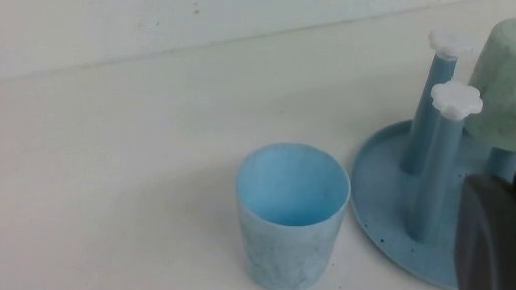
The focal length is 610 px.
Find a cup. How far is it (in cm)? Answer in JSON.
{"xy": [291, 187], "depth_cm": 45.5}
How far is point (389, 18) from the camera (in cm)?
76.6
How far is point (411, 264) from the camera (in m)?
0.462
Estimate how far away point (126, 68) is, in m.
0.655
